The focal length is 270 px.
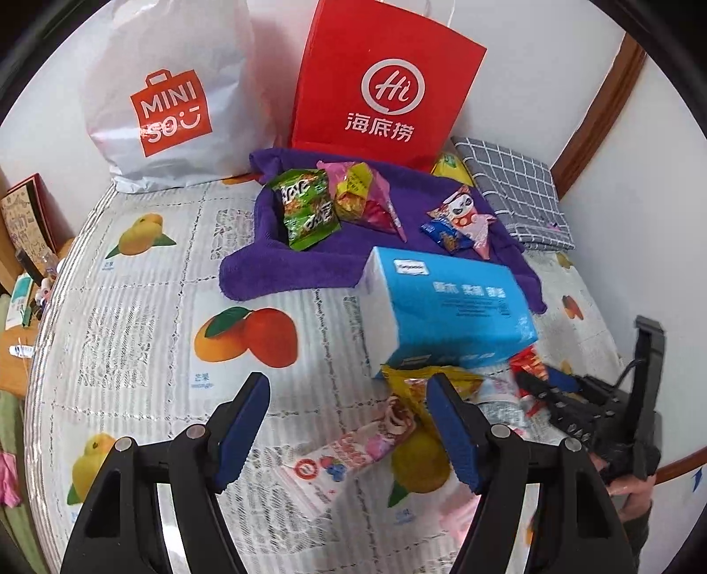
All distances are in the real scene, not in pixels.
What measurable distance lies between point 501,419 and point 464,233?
0.798 feet

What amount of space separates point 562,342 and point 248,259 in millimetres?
404

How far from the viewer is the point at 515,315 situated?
0.204 meters

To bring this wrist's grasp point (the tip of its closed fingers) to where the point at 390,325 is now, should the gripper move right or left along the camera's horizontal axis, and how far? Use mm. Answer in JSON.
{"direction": "right", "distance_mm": 28}

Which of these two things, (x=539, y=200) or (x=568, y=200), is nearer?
(x=539, y=200)

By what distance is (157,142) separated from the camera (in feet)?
0.691

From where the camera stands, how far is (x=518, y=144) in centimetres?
45.3

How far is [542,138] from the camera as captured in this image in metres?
0.438

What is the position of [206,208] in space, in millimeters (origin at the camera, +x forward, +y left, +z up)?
(267, 163, 112)

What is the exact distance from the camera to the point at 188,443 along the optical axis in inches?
2.51

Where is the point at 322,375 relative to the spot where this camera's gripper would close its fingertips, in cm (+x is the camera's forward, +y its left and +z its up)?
(6.9, 1.9, -1.7)

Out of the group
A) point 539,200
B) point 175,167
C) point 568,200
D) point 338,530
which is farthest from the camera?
point 568,200

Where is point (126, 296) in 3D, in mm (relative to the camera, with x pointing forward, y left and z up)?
(186, 201, 9)

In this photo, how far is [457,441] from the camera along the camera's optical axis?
0.077 metres

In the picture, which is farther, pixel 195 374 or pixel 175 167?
pixel 175 167

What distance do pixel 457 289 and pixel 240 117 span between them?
293 millimetres

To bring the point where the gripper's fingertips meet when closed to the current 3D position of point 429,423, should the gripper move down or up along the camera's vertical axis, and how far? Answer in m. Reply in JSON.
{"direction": "down", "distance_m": 0.050}

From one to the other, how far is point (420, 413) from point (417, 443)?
0.093 feet

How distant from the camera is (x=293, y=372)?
0.636 ft

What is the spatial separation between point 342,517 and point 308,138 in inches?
16.05

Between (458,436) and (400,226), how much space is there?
0.254 m

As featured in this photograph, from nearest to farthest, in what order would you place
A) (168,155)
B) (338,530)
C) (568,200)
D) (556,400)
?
(338,530)
(556,400)
(168,155)
(568,200)

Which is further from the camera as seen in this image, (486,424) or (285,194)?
(285,194)

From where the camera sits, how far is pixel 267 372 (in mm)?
188

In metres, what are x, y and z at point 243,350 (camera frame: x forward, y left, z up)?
(0.192, 0.078, -0.033)

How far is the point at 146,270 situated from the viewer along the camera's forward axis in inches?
8.10

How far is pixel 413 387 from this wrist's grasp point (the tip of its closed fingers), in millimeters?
66
